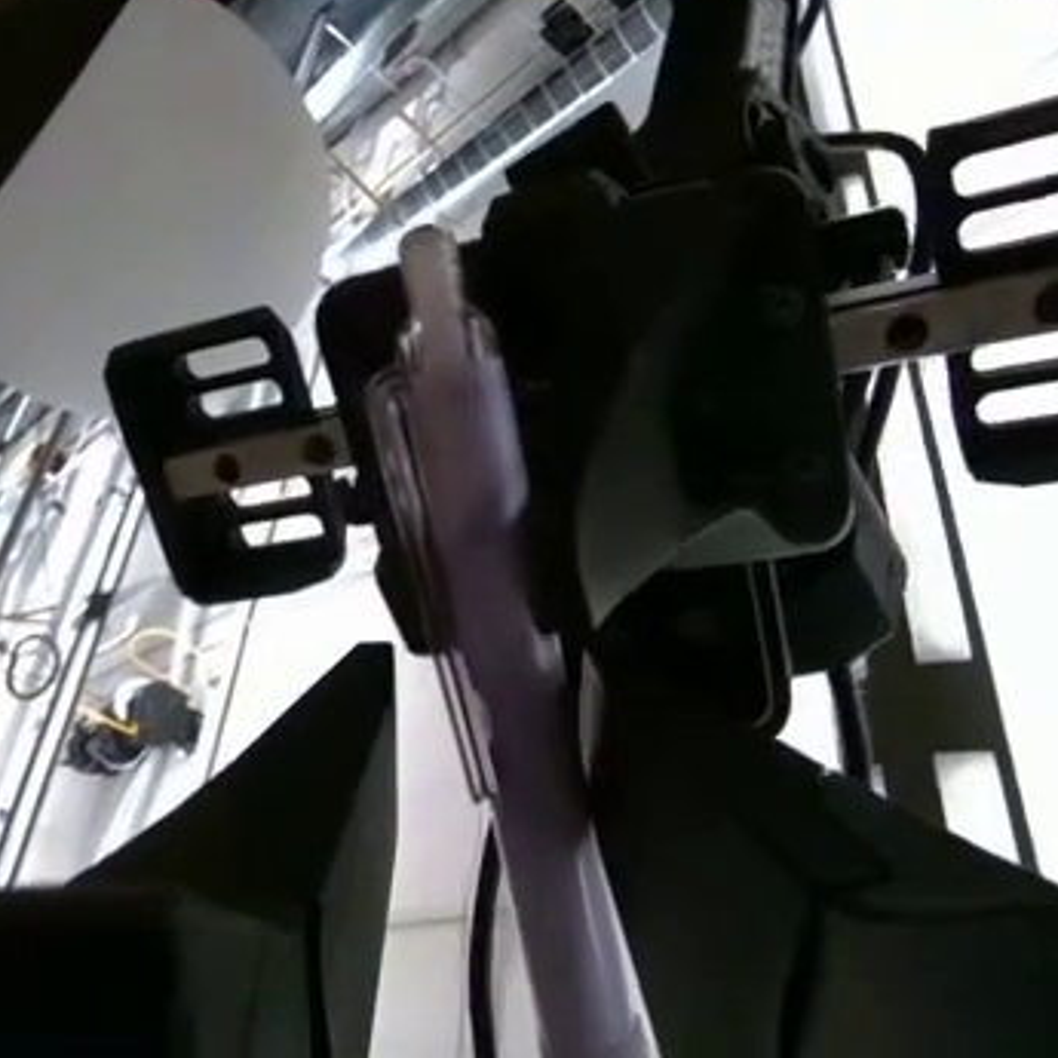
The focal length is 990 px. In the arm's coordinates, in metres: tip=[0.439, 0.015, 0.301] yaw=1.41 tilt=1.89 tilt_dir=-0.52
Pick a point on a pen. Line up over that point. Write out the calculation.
Pen: at (522, 783)
Where the gripper would land: (483, 678)
Gap right in the image ≈ -0.001 m
Gap up in the image ≈ 0.011 m (measured parallel to the ground, though from here the point appears below the landing spot)
Image right, in the arm's axes = (cos(yaw), sin(yaw)) = (cos(1.41), sin(1.41)) = (0.160, 0.987)
Image up, in the arm's axes = (-sin(yaw), cos(yaw)) = (-0.987, 0.160)
Move = gap right × image right + gap up × image up = -0.001 × (0.160, 0.987) + 0.011 × (-0.987, 0.160) = (-0.011, 0.001) m
New position = tip + move = (0.439, 0.015) + (-0.011, 0.001) = (0.428, 0.016) m
Distance to move = √((-0.011)² + 0.001²) = 0.011 m
Lined up to begin with (within 0.02 m)? 0.011 < 0.02, so yes
